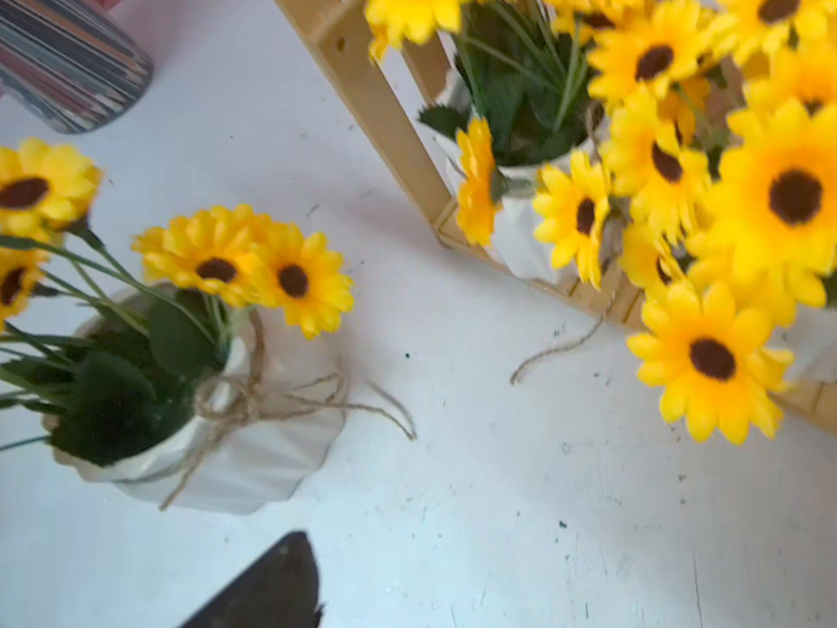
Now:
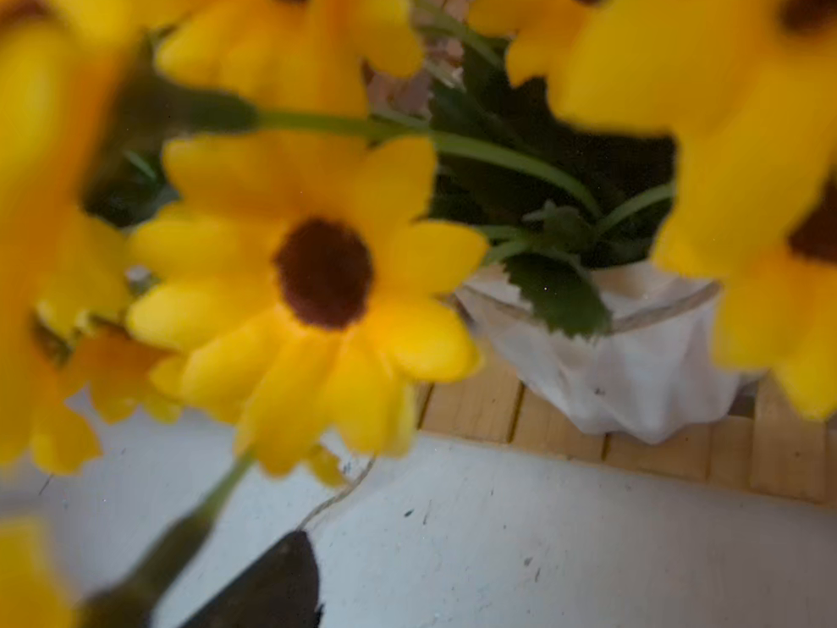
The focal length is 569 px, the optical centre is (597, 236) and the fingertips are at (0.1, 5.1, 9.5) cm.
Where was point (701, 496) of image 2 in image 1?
[799, 426]
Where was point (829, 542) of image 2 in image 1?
out of view
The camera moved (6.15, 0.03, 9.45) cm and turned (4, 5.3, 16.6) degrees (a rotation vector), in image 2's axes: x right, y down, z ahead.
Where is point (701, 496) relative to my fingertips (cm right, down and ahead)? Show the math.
Match in image 1: (799, 426)
Lens distortion: small
Corrected for the turn = (799, 426) rotated by (-4, -5.3, -16.6) degrees = (796, 406)
Disparity in x = 796 − 701 = 95 px
Pixels from centre = 796 − 597 = 199 px
Depth = (focal length × move right − pixels from centre × move ahead) ÷ disparity = (569 × 6.15 − 199 × 9.45) ÷ 95 = (3499.35 − 1880.55) ÷ 95 = 1618.8 ÷ 95 = 17.0 cm
Right of the camera ≈ 3.1 cm
Down from the camera ≈ 7.3 cm
From the fingertips = (right, down, depth) − fingertips = (3.1, 7.3, 17.0) − (0.1, 5.1, 9.5) = (3.0, 2.2, 7.5) cm
Between the fingers? no
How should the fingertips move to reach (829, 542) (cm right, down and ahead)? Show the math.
Match in image 1: out of view, so can't triangulate
Depth by eye ≈ 16.3 cm
Right of the camera ≈ 6.7 cm
Down from the camera ≈ 8.2 cm
From the fingertips = (right, down, depth) − fingertips = (6.7, 8.2, 16.3) − (0.1, 5.1, 9.5) = (6.6, 3.1, 6.8) cm
Between the fingers? no
